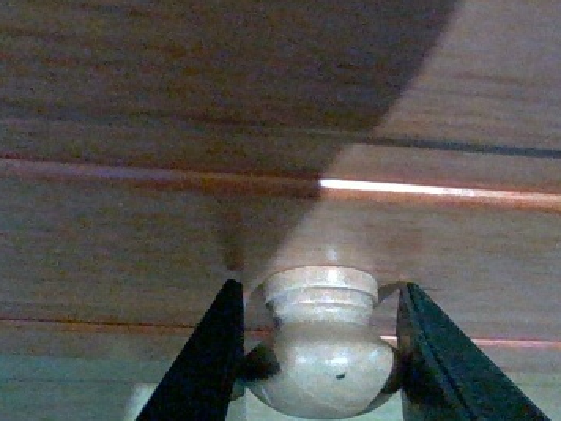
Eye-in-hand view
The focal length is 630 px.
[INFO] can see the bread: No
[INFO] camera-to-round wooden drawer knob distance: 3 in
